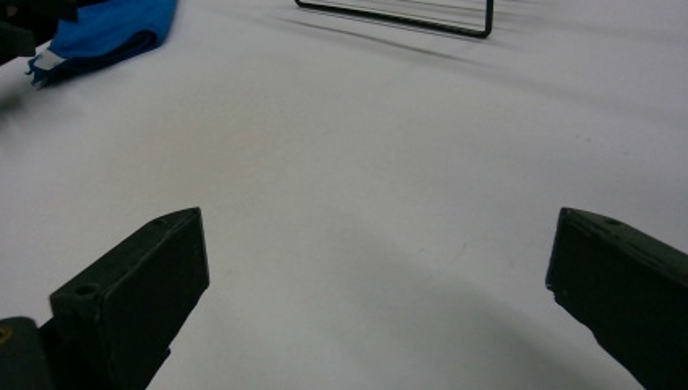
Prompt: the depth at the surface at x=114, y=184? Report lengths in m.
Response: 0.237 meters

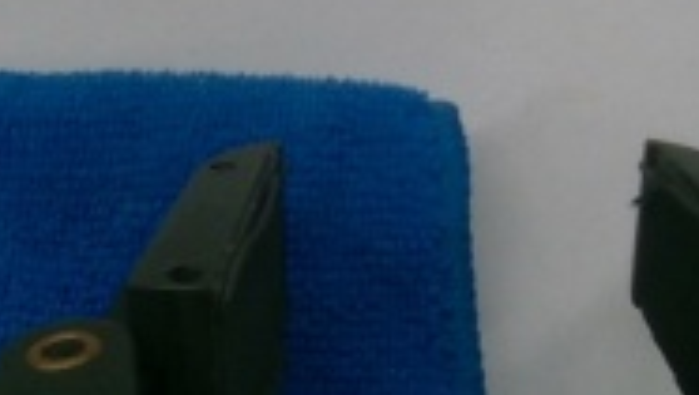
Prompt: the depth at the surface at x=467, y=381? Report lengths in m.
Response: 0.101 meters

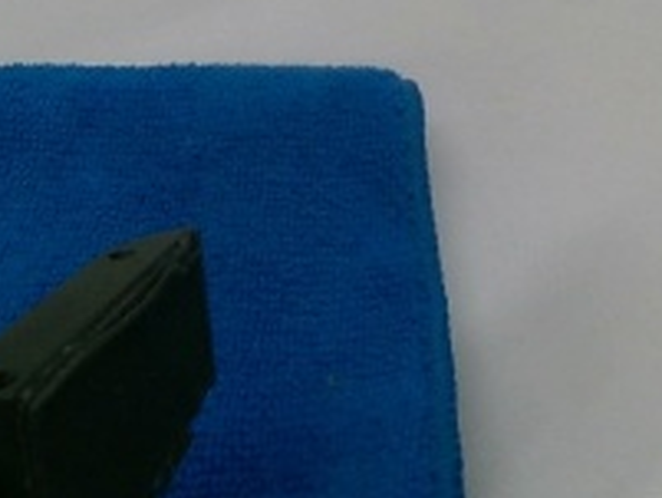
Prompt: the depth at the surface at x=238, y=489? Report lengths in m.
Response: 0.121 meters

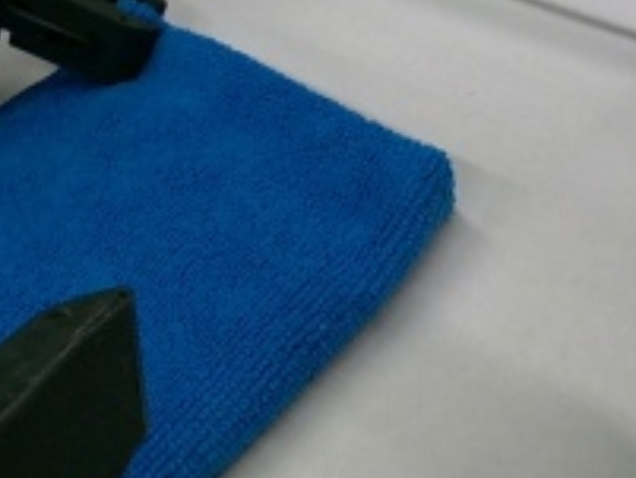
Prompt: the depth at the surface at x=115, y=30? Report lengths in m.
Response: 0.217 meters

